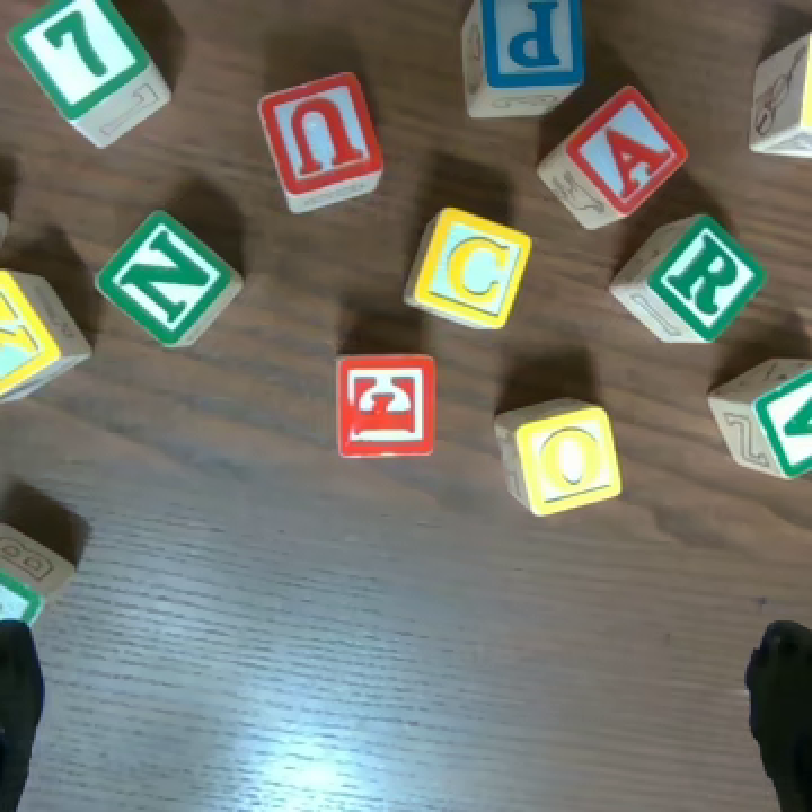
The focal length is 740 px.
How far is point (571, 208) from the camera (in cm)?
24.9
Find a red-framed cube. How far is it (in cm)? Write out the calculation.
Pixel: (386, 382)
Edges: (385, 355), (385, 456)
Apparent span = 456 − 355 = 101 px
Actual span ≈ 3.1 cm
Distance = focal length × actual span / apparent span = 740 × 3.1 / 101 = 22.7 cm
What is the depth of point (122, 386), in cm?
24.4
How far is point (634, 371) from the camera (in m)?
0.259
